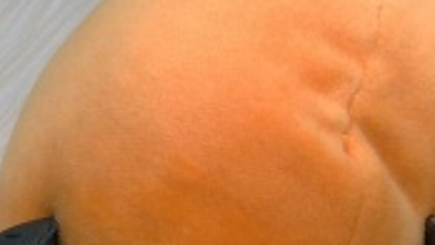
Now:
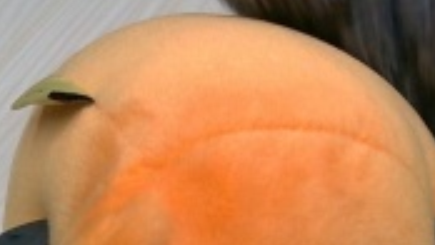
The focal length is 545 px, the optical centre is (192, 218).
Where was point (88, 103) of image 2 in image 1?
moved
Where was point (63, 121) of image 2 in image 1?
moved
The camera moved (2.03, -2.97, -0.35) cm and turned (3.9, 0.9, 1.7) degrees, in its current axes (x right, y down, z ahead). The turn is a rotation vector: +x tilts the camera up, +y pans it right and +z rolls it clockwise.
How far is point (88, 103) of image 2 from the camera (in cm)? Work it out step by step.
In image 1: it moved, so can't triangulate
Estimated depth ≈ 8.6 cm
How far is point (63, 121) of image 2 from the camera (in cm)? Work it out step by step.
In image 1: it moved, so can't triangulate
Estimated depth ≈ 8.8 cm
